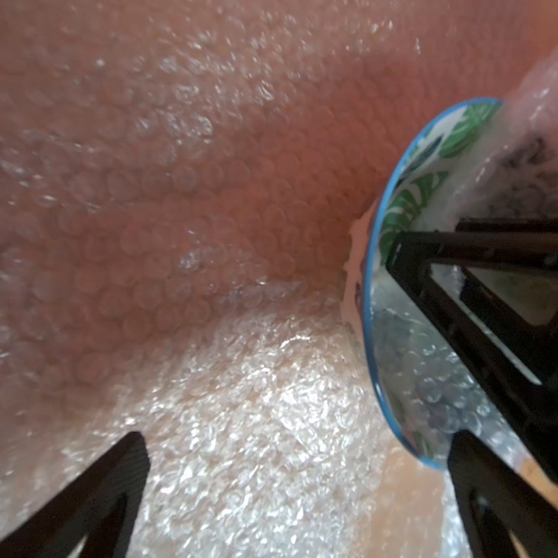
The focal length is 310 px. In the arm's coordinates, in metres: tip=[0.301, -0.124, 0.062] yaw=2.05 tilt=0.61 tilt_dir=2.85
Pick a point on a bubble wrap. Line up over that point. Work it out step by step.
Bubble wrap: at (115, 169)
Where the gripper would land: (248, 392)
Gap right in the picture ~ -0.048 m
Gap up in the picture ~ 0.083 m
Picture right, in the arm's axes = (cos(yaw), sin(yaw)) = (cos(2.05), sin(2.05)) = (-0.461, 0.887)
Picture up, in the arm's axes = (-sin(yaw), cos(yaw)) = (-0.887, -0.461)
Move = gap right * picture right + gap up * picture up = -0.048 * (-0.461, 0.887) + 0.083 * (-0.887, -0.461) = (-0.051, -0.081) m
Goal = tip + move = (0.301, -0.124) + (-0.051, -0.081) = (0.250, -0.205) m
Length of the move = sqrt((-0.051)**2 + (-0.081)**2) = 0.096 m
Lined up before the move (within 0.02 m)? 0.096 >= 0.02, so no
